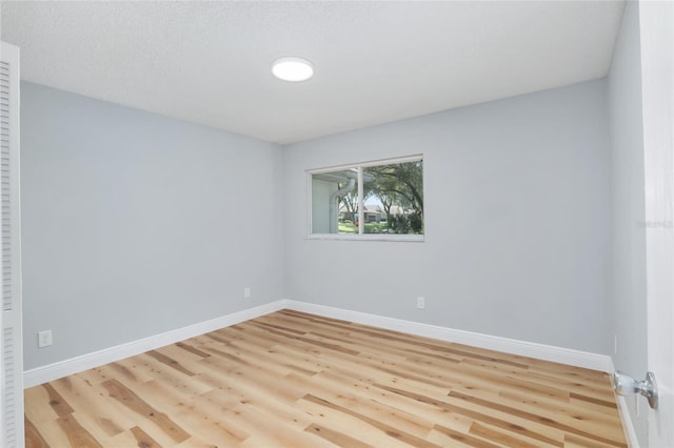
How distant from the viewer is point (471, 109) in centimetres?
331

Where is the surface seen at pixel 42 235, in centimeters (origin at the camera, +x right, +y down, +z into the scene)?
(-238, 9, 269)

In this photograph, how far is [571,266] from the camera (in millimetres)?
2842

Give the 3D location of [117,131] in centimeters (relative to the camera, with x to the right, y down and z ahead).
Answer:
(-208, -87, 314)

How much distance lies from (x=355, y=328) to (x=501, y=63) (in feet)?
9.85

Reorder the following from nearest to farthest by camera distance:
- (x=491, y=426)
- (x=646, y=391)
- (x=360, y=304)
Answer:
(x=646, y=391)
(x=491, y=426)
(x=360, y=304)

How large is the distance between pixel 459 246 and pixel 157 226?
3.13 m

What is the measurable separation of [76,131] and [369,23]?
8.70 ft

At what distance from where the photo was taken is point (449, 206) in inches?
136

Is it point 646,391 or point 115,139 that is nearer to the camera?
point 646,391

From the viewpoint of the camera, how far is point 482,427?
2006 mm

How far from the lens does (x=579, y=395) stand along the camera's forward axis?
2.35 metres

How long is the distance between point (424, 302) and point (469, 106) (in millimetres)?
2082

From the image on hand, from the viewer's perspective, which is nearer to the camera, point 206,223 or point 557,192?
point 557,192

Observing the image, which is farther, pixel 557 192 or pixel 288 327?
pixel 288 327

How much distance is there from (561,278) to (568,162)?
1001 millimetres

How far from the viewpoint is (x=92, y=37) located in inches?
80.4

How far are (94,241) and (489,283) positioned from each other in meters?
3.70

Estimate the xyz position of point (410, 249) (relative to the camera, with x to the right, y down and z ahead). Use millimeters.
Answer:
(821, 290, 3721)

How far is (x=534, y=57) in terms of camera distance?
236 cm

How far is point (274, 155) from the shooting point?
478 cm

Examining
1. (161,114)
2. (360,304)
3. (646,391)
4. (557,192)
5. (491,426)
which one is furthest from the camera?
(360,304)

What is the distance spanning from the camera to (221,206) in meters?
4.05
